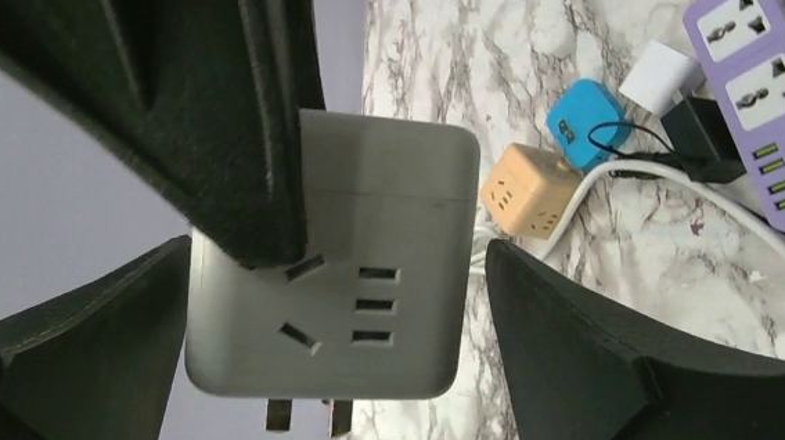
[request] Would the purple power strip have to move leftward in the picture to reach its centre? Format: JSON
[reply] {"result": "yes"}
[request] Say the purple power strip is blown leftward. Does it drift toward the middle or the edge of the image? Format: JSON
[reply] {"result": "the middle"}
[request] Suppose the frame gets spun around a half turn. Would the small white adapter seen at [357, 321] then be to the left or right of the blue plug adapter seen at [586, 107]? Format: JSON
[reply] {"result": "right"}
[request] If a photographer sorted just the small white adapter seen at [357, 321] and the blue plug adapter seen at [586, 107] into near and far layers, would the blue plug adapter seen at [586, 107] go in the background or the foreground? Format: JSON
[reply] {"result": "the background"}
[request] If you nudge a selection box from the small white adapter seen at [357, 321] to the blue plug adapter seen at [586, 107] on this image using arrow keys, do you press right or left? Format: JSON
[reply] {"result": "right"}
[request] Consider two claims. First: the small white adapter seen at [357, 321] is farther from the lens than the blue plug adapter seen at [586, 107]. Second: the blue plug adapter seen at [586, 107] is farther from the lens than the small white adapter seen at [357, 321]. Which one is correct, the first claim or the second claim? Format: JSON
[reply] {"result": "the second claim"}
